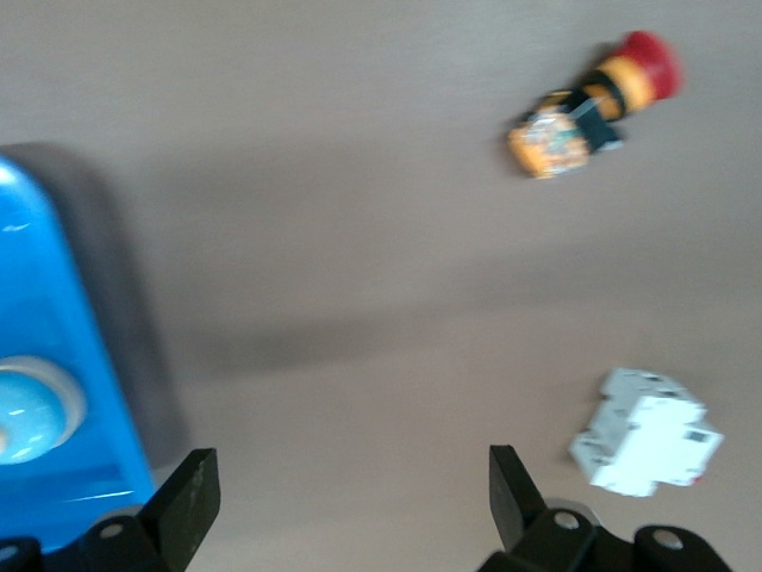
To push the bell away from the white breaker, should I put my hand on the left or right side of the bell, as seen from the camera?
right
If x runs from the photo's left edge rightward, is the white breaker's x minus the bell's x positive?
yes
